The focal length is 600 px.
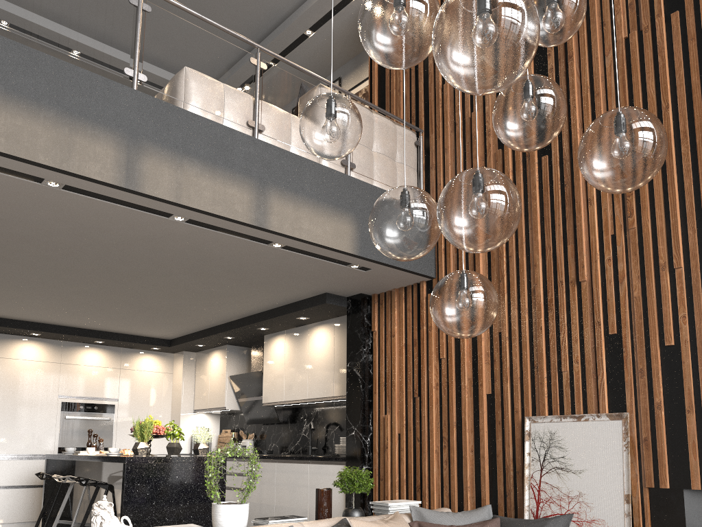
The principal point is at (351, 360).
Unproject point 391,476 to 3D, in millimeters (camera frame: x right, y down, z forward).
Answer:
(347, 998, 5199)

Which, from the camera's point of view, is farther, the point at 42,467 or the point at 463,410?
the point at 42,467

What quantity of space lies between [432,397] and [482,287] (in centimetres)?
296

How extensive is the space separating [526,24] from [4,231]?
12.6 feet

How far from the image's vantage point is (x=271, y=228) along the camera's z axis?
3.96m

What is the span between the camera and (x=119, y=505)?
5.51 meters

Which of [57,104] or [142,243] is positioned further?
[142,243]

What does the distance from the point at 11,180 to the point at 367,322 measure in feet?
10.2

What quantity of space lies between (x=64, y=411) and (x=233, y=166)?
4929 mm

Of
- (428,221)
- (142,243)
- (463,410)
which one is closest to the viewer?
(428,221)

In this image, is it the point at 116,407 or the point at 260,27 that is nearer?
the point at 260,27

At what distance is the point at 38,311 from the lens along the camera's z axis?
6.34 m

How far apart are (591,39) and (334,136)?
338 cm

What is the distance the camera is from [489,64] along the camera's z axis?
4.19 feet

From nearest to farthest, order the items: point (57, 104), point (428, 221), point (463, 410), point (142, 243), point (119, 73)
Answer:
point (428, 221), point (57, 104), point (119, 73), point (142, 243), point (463, 410)

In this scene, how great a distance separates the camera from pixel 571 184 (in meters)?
4.18

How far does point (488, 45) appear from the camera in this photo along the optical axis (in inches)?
49.3

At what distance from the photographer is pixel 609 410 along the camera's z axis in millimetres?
3820

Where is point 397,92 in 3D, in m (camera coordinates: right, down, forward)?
(0.44, -2.51, 5.60)

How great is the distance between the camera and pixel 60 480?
5.86 meters

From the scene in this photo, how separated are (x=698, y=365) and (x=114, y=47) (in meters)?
3.83

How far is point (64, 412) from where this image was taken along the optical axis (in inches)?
293

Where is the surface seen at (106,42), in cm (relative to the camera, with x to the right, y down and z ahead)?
(-140, -182, 343)
